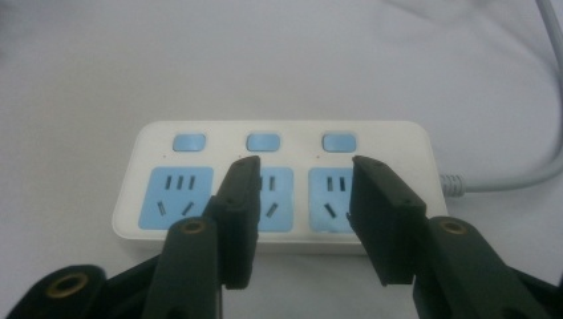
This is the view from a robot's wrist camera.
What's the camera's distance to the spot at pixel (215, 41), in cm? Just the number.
24.4
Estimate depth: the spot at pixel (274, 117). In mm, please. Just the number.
206
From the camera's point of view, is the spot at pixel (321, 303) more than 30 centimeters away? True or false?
false
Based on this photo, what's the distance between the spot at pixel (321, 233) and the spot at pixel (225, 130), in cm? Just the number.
7.8
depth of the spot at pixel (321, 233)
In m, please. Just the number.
0.136
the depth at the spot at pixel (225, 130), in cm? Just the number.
16.6
